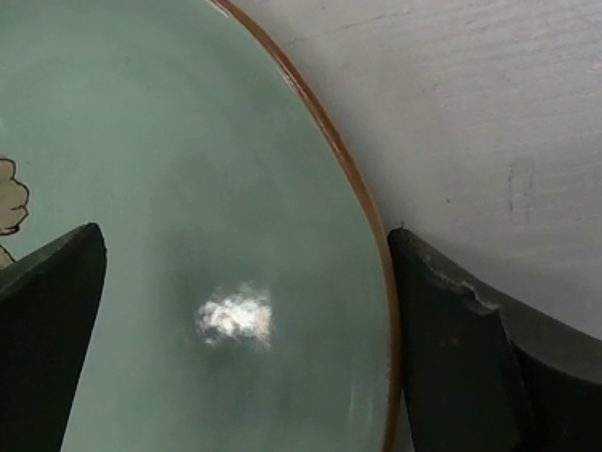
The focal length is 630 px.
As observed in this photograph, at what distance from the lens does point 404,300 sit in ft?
0.452

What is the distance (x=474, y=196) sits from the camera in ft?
0.470

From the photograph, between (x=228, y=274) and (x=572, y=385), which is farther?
(x=228, y=274)

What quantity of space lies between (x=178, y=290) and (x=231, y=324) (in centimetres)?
2.0

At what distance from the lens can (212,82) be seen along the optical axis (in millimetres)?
161

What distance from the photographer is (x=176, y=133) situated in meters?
0.171

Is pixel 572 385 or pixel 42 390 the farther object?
pixel 42 390

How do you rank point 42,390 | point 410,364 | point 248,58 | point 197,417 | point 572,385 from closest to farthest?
point 572,385
point 42,390
point 410,364
point 248,58
point 197,417

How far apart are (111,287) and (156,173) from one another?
4.1cm

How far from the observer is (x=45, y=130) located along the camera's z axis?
19.4 cm

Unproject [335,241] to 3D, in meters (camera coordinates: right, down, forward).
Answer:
(0.008, 0.003, 0.155)

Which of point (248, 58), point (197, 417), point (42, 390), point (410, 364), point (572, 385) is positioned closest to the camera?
point (572, 385)

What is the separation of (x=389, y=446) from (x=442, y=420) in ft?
0.164

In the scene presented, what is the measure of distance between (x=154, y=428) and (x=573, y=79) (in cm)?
15.0

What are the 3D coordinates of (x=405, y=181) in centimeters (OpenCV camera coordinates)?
(2.5, -1.1, 15.0)

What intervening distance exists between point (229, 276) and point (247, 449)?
48 mm

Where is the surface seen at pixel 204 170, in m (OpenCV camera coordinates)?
(-0.026, -0.015, 0.170)

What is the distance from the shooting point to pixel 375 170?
0.499 feet

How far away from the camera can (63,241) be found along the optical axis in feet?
0.425

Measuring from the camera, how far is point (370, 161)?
0.152 meters

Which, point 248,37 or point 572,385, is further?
point 248,37

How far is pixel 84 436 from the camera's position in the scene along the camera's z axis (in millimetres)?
206
